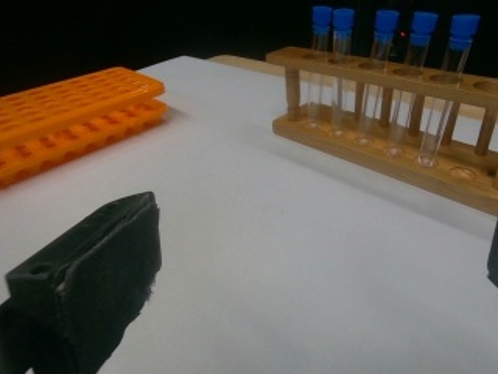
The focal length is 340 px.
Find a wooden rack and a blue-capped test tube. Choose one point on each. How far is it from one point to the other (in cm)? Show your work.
Wooden rack: pixel (475, 175), depth ≈ 26.5 cm
Blue-capped test tube: pixel (464, 21), depth ≈ 21.8 cm
Gap across the image ≈ 10.4 cm
Depth gap = 26.5 - 21.8 = 4.7 cm
Total distance = √(gap across the image² + depth gap²) = √(10.4² + 4.7²) = 11.4 cm
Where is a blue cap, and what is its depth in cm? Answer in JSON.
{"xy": [341, 19], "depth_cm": 26.1}
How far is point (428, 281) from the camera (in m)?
0.205
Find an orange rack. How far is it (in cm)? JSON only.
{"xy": [36, 128], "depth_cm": 31.6}
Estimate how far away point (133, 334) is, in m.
0.189
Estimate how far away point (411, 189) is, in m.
0.279
